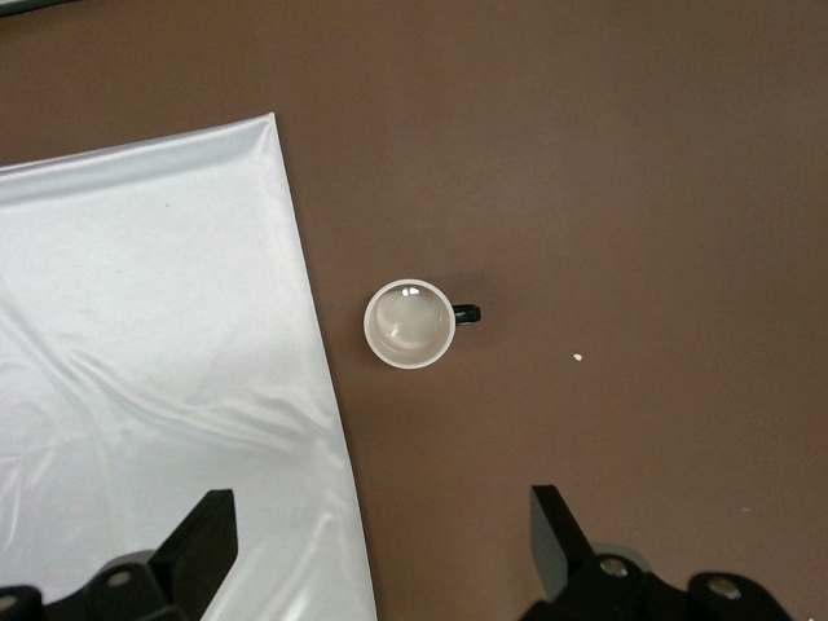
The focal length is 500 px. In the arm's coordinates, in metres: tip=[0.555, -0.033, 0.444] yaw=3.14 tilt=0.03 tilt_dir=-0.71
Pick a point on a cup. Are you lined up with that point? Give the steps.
Cup: pixel (409, 324)
Spot straight below the gripper: (414, 327)
Offset right in the picture ≈ -0.005 m
Offset up in the picture ≈ 0.004 m
Picture right, in the arm's axes = (cos(yaw), sin(yaw)) = (cos(3.14), sin(3.14)) = (-1.000, 0.002)
Picture up, in the arm's axes = (-sin(yaw), cos(yaw)) = (-0.002, -1.000)
Move = offset right · picture right + offset up · picture up = -0.005 · (-1.000, 0.002) + 0.004 · (-0.002, -1.000) = (0.005, -0.004) m
New position = tip + move = (0.555, -0.033) + (0.005, -0.004) = (0.560, -0.037) m
Length of the move = √(0.005² + (-0.004)²) = 0.006 m
Lined up (within 0.02 m)? 0.006 < 0.02, so yes
